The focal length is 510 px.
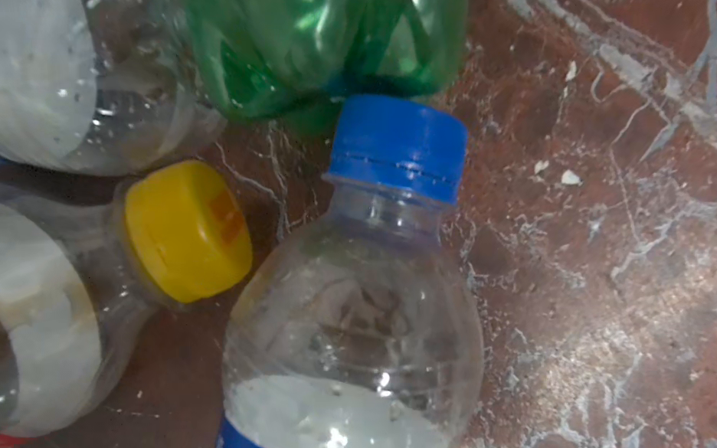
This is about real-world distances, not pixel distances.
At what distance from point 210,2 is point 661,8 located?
117mm

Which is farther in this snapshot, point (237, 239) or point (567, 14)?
point (567, 14)

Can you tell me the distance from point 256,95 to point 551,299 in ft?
0.31

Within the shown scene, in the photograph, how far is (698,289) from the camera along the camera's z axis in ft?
0.47

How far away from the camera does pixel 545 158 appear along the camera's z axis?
0.15 metres

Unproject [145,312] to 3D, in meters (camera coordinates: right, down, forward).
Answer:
(-0.052, 0.021, 0.128)

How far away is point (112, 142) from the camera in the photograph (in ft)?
0.38

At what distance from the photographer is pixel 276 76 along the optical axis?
10.7 cm

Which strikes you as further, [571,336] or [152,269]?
[571,336]

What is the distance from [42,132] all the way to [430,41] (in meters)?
0.08

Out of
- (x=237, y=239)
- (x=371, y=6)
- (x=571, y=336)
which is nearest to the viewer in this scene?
(x=371, y=6)

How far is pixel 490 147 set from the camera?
15.0 centimetres

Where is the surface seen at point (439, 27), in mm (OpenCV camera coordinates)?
(16, -35, 107)

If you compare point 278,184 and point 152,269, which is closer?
point 152,269

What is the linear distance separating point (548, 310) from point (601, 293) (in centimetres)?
1.6

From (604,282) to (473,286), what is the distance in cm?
3.8

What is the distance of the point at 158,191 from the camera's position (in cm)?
11.8

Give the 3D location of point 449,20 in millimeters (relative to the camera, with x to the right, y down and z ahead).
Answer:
(18, -37, 108)

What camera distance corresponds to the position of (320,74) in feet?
0.34

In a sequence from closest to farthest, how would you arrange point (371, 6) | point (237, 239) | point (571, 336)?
point (371, 6)
point (237, 239)
point (571, 336)

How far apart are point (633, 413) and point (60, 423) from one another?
0.516 ft

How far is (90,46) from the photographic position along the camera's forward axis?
106 mm

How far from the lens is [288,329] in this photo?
0.337ft
